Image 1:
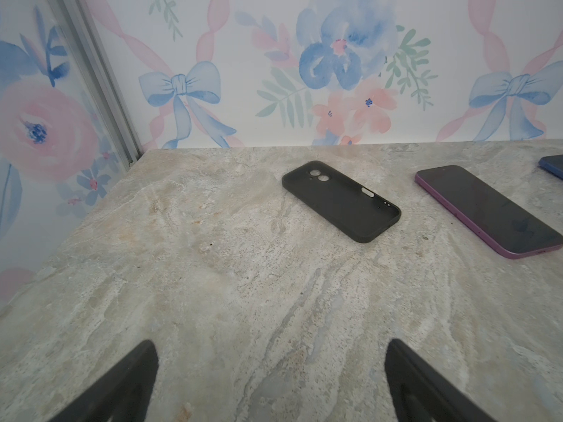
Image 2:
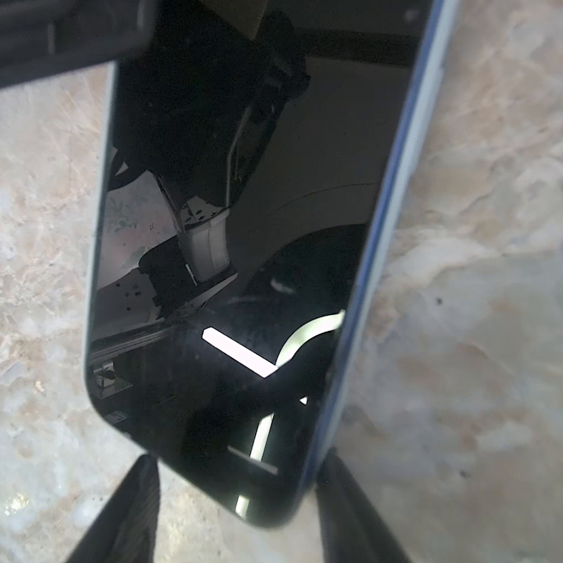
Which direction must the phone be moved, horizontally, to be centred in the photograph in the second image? Right
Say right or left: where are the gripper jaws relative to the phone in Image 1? Left
